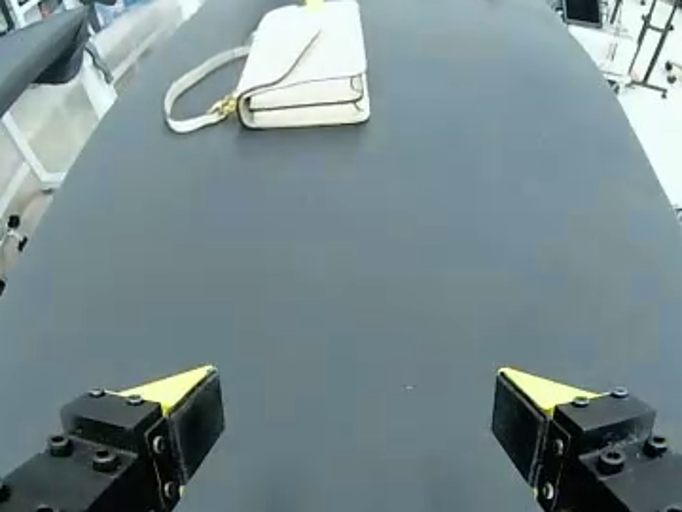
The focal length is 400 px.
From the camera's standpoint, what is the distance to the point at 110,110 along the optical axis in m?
0.46

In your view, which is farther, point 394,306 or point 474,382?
point 394,306

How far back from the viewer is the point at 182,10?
4.023 ft

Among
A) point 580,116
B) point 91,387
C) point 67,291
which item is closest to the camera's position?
point 91,387

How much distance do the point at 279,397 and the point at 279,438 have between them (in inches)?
1.14

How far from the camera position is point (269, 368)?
0.27 meters

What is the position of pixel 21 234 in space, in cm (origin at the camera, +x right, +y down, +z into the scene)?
(-140.7, -7.5, 135.2)

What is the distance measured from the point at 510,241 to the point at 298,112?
0.24m

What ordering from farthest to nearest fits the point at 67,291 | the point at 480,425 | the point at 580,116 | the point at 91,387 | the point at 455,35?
the point at 455,35
the point at 580,116
the point at 67,291
the point at 91,387
the point at 480,425

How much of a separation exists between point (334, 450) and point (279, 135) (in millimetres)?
305

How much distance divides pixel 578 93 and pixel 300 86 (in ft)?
1.20

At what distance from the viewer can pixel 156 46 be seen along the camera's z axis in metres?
2.23

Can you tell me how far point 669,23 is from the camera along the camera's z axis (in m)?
1.35

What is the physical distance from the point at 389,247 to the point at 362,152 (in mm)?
114

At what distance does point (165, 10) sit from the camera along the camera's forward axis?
8.657 feet

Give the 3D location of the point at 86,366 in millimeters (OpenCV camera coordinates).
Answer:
(-206, 92, 269)

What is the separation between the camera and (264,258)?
31.9cm

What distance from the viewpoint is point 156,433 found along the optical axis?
77 mm

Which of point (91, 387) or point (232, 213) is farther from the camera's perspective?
point (232, 213)

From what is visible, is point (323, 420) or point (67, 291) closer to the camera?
point (323, 420)

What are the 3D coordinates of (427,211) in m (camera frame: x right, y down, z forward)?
(0.074, -0.038, 0.336)

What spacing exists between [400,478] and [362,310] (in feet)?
0.40

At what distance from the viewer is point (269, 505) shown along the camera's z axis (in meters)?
0.22
